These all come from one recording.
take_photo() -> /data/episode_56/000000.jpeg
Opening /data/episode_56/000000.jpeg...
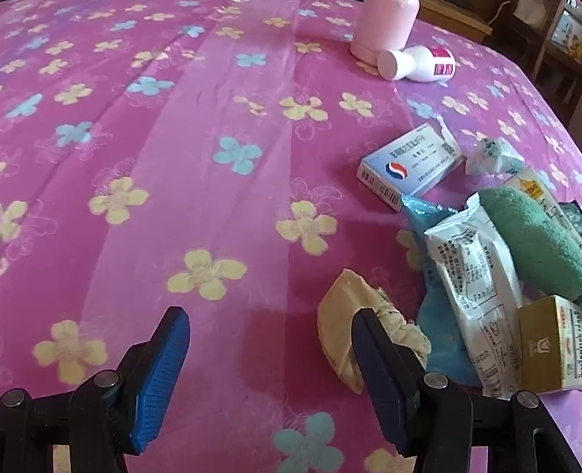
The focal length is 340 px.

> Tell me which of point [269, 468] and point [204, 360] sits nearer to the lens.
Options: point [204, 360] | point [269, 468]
point [269, 468]
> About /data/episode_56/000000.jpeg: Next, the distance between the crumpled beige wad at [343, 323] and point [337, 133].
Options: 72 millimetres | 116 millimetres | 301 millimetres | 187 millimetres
187 millimetres
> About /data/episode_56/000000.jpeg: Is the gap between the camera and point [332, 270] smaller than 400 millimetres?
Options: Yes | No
Yes
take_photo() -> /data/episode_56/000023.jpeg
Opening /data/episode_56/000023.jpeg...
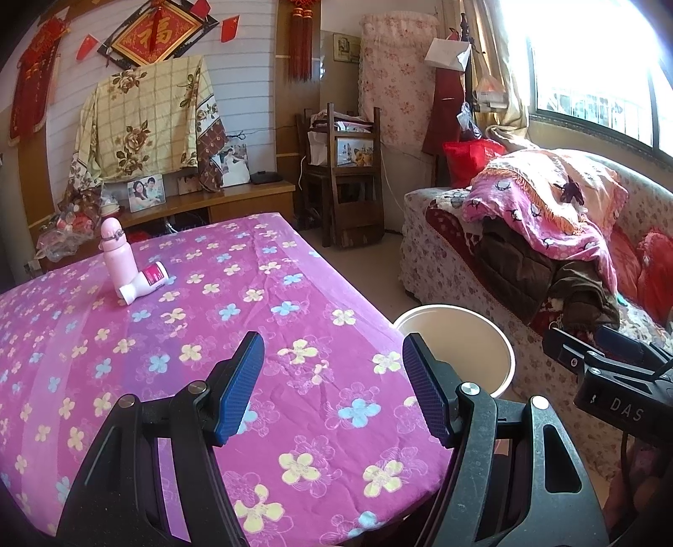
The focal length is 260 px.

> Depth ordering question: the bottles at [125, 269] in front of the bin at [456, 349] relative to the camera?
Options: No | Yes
Yes
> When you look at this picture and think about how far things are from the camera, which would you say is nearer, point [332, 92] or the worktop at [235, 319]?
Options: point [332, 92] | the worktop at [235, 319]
the worktop at [235, 319]
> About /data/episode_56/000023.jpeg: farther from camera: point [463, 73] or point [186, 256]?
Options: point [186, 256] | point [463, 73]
point [463, 73]
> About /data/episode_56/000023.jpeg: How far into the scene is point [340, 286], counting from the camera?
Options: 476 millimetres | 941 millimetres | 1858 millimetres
476 millimetres
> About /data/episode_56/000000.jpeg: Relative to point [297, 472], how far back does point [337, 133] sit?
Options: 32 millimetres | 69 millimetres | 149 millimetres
149 millimetres
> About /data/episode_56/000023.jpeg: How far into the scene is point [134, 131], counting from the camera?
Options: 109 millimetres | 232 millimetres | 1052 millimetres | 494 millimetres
1052 millimetres
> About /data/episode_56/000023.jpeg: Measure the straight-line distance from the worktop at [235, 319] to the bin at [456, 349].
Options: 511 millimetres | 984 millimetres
511 millimetres
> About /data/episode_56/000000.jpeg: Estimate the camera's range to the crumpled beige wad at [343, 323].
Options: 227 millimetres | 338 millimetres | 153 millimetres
153 millimetres
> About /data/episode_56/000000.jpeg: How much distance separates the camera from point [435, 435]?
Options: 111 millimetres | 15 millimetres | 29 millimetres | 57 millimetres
57 millimetres
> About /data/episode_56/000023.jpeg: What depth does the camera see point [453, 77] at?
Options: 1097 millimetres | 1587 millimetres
1097 millimetres
